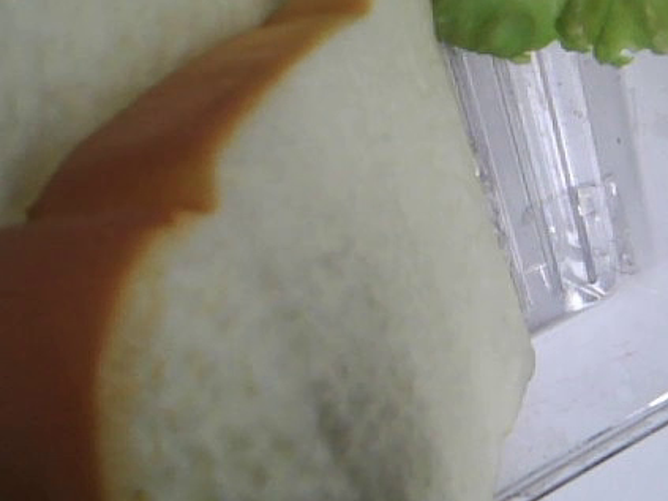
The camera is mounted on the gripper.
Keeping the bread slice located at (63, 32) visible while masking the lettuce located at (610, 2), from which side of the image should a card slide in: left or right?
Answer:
Right
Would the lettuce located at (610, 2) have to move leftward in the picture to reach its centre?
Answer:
Yes
